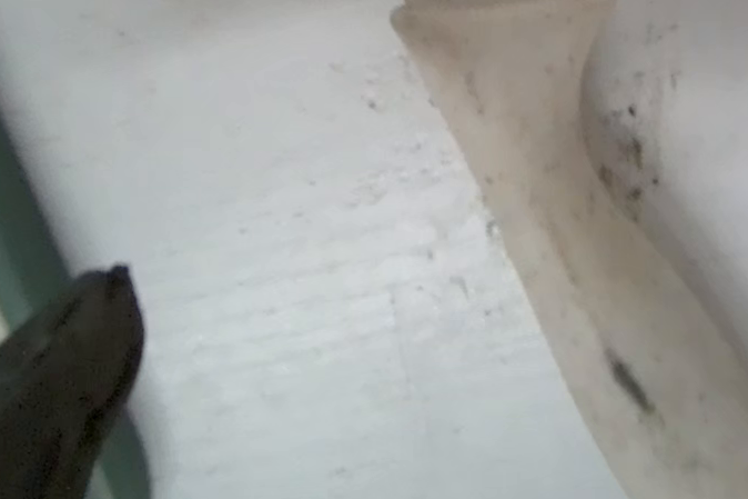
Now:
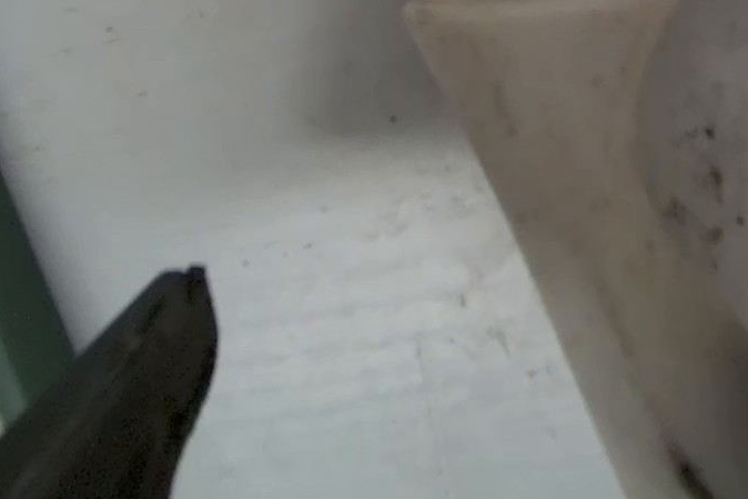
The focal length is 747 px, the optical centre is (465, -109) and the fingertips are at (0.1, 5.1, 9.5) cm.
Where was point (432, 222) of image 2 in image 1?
[404, 191]
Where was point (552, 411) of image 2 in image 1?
[504, 342]
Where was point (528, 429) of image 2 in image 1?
[485, 358]
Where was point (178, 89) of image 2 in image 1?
[182, 81]
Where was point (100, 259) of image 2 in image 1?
[114, 232]
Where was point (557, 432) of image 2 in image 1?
[508, 360]
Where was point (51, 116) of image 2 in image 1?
[68, 109]
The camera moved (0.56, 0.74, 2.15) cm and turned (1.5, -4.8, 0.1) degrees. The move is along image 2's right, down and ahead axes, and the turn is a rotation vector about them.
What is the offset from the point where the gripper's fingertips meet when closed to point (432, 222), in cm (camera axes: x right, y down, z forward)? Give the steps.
Same point in image 1: (404, 191)
Lens distortion: small
Without the rotation = (404, 191) rotated by (-1.5, 4.8, -0.1) degrees = (467, 213)
Disparity in x = 467 − 432 = 35 px
Pixels from centre = 467 − 465 = 2 px
Depth = (focal length × move right − pixels from centre × move ahead) ÷ disparity = (747 × 0.56 − 2 × 2.15) ÷ 35 = (418.32 − 4.3) ÷ 35 = 414.02 ÷ 35 = 11.8 cm
Right of the camera ≈ -0.5 cm
Down from the camera ≈ 4.9 cm
Offset = (right, down, depth) − fingertips = (-0.5, 4.9, 11.8) − (0.1, 5.1, 9.5) = (-0.6, -0.2, 2.3) cm
Between the fingers? no
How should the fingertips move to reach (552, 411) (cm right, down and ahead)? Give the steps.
Same point in image 1: (504, 342)
Lens distortion: small, but non-square pixels can throw off triangulation
Depth ≈ 11.4 cm
Right of the camera ≈ 1.3 cm
Down from the camera ≈ 7.4 cm
Offset = (right, down, depth) − fingertips = (1.3, 7.4, 11.4) − (0.1, 5.1, 9.5) = (1.2, 2.3, 1.9) cm
Between the fingers? no
